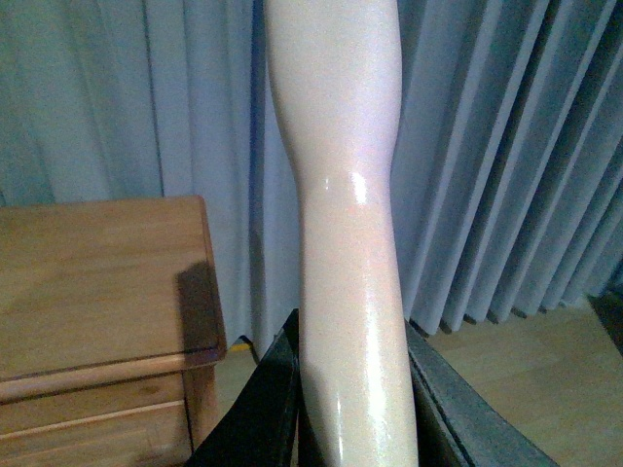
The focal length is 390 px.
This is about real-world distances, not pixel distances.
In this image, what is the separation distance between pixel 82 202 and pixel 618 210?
141.9 centimetres

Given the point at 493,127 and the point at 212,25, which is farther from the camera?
the point at 493,127

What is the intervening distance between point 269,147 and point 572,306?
1.296 meters

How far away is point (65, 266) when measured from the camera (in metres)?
0.559

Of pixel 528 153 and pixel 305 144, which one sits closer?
pixel 305 144

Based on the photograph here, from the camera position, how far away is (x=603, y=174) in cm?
104.3

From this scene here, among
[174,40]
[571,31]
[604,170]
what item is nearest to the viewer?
[174,40]

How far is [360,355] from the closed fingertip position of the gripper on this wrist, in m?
0.026

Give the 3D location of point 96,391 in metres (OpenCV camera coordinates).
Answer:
(-0.248, 0.178, 0.445)

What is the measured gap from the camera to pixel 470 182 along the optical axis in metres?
0.918

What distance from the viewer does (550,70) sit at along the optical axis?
815 mm

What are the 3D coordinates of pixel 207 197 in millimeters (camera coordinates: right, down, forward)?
(-213, -84, 797)

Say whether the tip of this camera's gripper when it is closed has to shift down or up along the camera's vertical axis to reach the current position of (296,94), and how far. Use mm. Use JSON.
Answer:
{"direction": "up", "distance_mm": 59}

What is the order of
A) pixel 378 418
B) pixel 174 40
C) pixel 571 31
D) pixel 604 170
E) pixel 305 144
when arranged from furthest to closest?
1. pixel 604 170
2. pixel 571 31
3. pixel 174 40
4. pixel 305 144
5. pixel 378 418

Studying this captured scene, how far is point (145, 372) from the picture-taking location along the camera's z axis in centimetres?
43.7

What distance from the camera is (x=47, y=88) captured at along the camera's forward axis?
608 mm

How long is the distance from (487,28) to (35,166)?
86.1 centimetres

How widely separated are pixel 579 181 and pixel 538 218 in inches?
5.29

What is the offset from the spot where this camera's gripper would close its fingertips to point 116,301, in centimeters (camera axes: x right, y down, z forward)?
(-26.4, 6.0, 40.6)

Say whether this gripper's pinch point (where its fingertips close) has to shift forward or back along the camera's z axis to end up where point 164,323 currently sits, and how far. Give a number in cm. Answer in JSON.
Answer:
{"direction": "forward", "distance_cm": 38.1}

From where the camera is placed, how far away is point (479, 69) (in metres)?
0.762

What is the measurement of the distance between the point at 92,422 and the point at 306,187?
1.693 ft

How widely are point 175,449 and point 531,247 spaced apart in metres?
1.046

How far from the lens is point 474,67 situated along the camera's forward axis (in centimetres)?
75.6

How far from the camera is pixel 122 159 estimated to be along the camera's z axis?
2.368 feet

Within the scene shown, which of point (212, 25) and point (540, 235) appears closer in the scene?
point (212, 25)

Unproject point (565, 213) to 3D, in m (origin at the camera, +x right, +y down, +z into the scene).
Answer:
(0.714, -0.069, 1.082)
